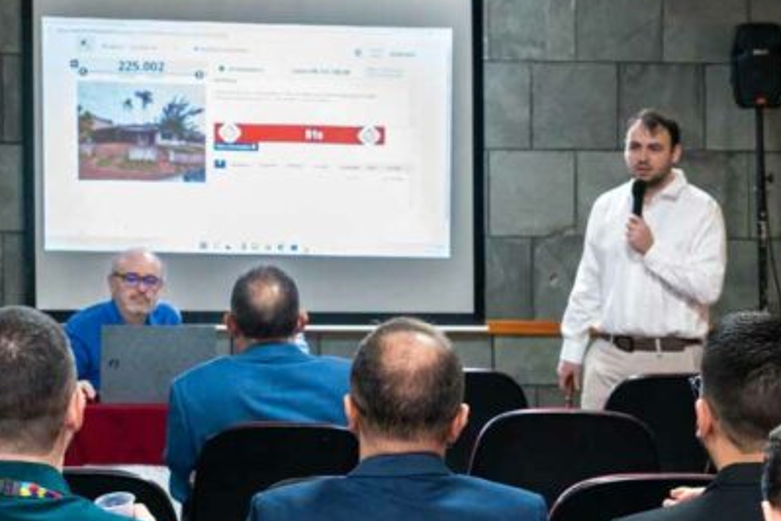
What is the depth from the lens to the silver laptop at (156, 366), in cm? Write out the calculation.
Edge pixels: (102, 353), (222, 353)
True size across the line of sight ≈ 36.1 cm
Size in the image = 222 − 102 = 120 px
Focal length ≈ 1770 px
Distance from the camera = focal length × true size / size in the image = 1770 × 36.1 / 120 = 532.5 cm
